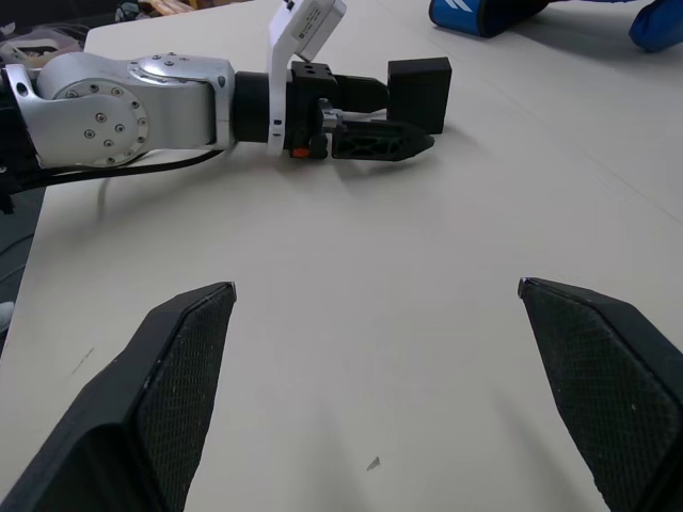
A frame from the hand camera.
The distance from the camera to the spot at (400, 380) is 8in.
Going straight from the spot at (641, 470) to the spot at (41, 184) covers 12in.
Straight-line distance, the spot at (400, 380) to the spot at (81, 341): 7in.
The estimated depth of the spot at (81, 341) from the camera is 9in.
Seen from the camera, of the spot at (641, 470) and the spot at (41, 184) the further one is the spot at (41, 184).
